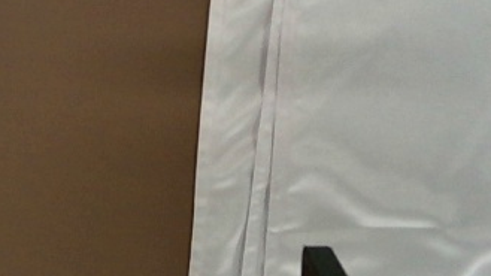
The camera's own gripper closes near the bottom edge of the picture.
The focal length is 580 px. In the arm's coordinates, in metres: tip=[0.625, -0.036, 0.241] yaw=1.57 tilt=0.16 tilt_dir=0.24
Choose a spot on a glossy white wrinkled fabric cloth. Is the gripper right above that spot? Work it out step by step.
Glossy white wrinkled fabric cloth: at (421, 111)
Spot straight below the gripper: (140, 60)
Offset right in the image ≈ 0.202 m
Offset up in the image ≈ -0.043 m
Image right, in the arm's axes = (cos(yaw), sin(yaw)) = (cos(1.57), sin(1.57)) = (0.001, 1.000)
Image up, in the arm's axes = (-sin(yaw), cos(yaw)) = (-1.000, 0.001)
Move = offset right × image right + offset up × image up = 0.202 × (0.001, 1.000) + (-0.043) × (-1.000, 0.001) = (0.043, 0.202) m
Goal = tip + move = (0.625, -0.036) + (0.043, 0.202) = (0.668, 0.166) m
Length of the move = √(0.043² + 0.202²) = 0.207 m
Lined up (within 0.02 m)? 0.207 ≥ 0.02, so no
